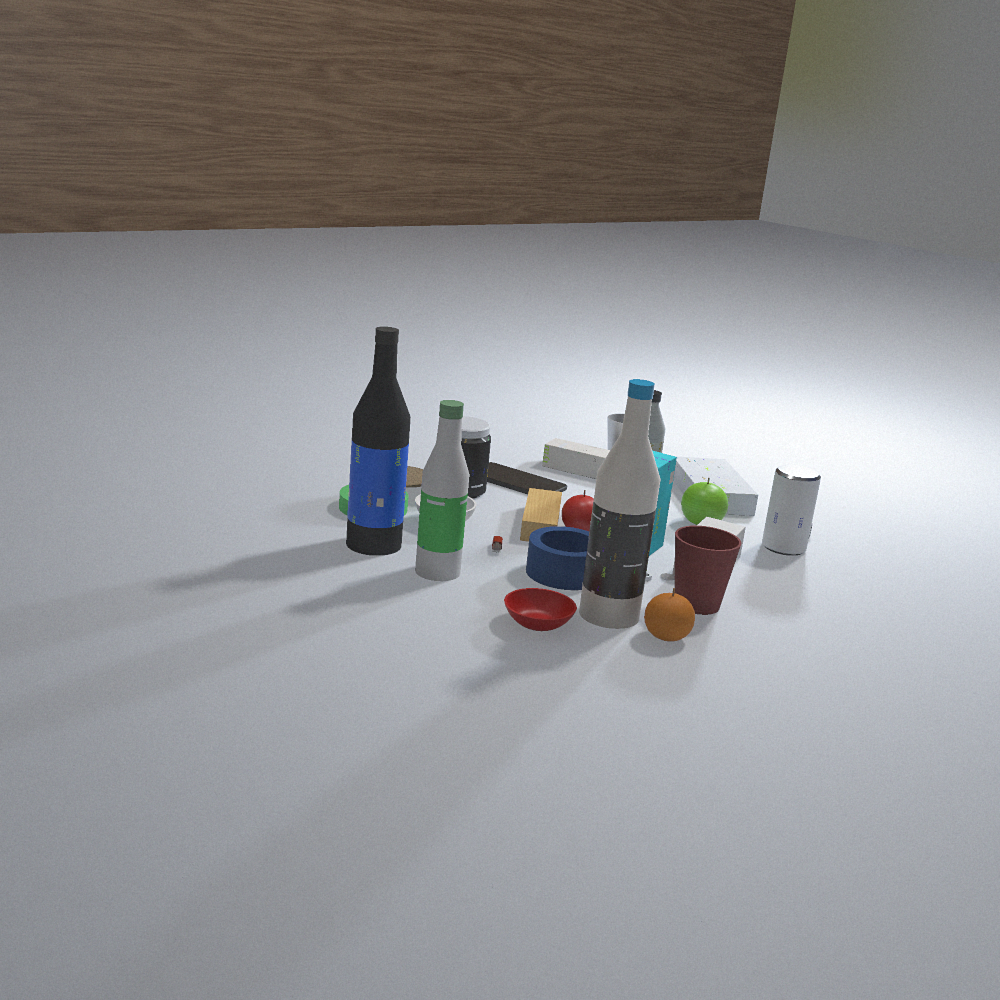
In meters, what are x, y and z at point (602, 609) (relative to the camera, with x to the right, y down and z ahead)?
(0.125, 0.133, 1.409)

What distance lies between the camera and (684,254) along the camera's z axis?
4800mm

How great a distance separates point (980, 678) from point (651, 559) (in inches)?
18.07

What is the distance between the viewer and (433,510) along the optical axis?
146.5 cm

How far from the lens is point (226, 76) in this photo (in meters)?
4.043

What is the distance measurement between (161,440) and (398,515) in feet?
1.884

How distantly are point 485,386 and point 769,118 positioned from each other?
14.839 feet

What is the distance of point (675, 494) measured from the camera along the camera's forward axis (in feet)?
6.270

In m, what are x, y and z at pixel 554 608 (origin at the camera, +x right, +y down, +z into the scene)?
(0.067, 0.134, 1.428)

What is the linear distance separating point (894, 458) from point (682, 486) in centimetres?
56.2

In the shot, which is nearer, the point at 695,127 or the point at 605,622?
the point at 605,622

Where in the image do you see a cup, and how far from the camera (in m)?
(704, 566), 1.444 m

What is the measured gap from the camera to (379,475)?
1515mm

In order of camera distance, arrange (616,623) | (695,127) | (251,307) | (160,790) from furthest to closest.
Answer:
(695,127), (251,307), (616,623), (160,790)

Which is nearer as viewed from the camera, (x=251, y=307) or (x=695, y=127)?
(x=251, y=307)

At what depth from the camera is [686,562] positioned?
1455 mm

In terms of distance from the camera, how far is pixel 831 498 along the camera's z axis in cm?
197.0

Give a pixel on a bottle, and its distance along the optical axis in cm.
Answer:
[379, 456], 150.6 cm

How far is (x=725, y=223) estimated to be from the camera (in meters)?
6.159
